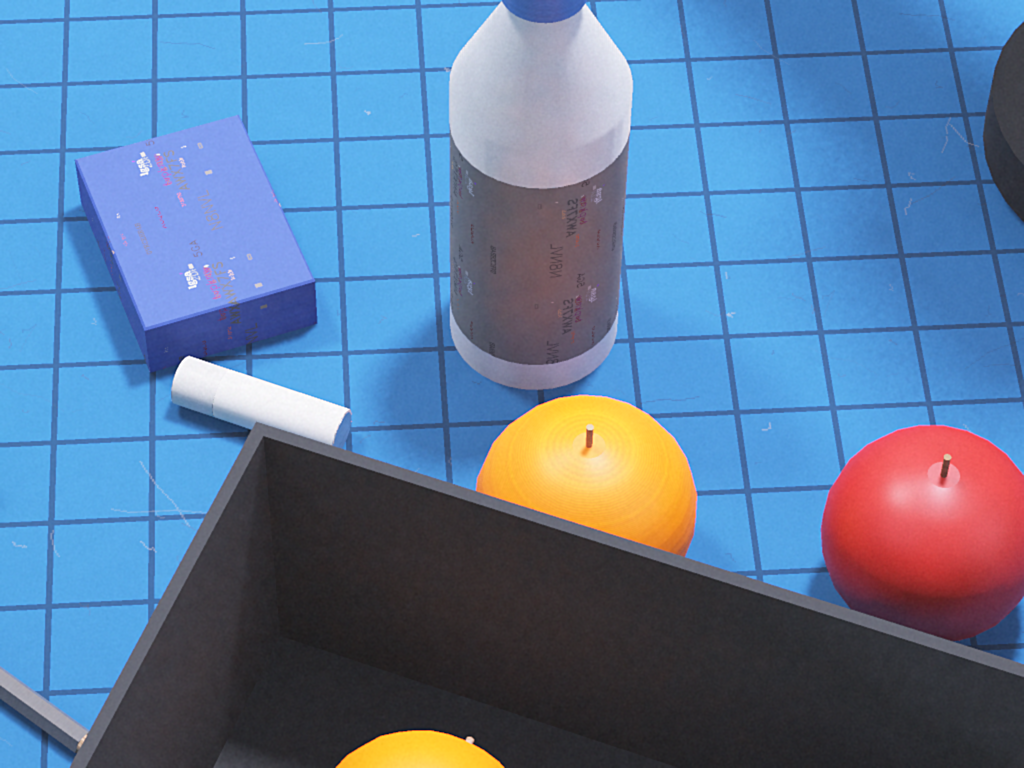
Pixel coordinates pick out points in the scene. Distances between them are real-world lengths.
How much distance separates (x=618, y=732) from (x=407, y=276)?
0.224 m

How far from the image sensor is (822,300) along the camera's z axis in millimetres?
1181

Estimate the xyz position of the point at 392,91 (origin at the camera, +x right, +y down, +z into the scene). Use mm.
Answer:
(-48, -118, 1245)

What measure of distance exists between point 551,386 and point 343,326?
84mm

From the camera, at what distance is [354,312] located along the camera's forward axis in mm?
1174

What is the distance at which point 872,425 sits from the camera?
3.756 feet

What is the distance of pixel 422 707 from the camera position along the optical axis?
41.89 inches

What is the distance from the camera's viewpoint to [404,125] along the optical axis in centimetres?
123.4

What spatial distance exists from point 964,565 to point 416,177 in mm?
298

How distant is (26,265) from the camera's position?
118.6 cm

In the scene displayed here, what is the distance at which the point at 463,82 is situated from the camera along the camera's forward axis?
1057 mm

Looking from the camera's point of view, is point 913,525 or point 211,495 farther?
point 211,495

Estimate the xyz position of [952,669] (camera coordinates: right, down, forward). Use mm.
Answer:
(135, 88, 948)

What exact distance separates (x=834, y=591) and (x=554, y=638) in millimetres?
130

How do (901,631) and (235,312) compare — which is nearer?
(901,631)

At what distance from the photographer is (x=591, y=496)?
1.040m

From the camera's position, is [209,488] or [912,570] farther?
[209,488]
